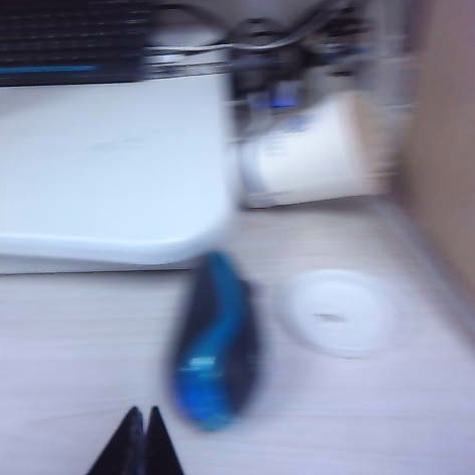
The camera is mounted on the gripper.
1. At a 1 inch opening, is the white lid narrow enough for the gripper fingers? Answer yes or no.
No.
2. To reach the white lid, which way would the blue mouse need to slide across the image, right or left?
Right.
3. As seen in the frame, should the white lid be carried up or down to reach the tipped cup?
Up.
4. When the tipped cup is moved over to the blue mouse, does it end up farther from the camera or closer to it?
Closer.
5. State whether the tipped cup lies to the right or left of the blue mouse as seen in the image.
Right.
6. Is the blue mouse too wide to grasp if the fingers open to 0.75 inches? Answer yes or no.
Yes.
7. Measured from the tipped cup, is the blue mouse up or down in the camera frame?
Down.
